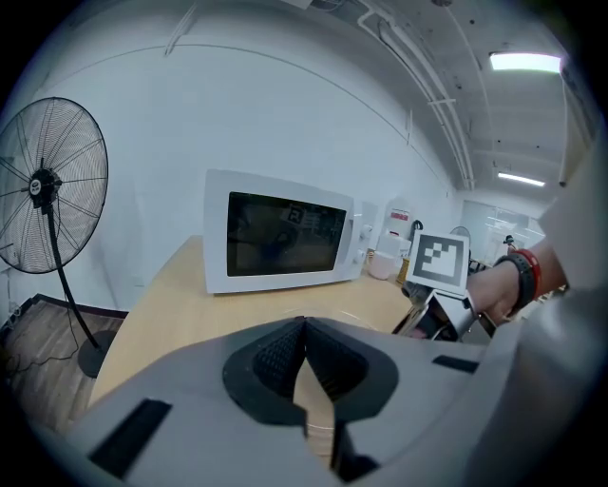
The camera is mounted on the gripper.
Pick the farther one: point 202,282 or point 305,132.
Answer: Point 305,132.
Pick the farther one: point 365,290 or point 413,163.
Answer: Point 413,163.
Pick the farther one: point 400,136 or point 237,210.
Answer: Point 400,136.
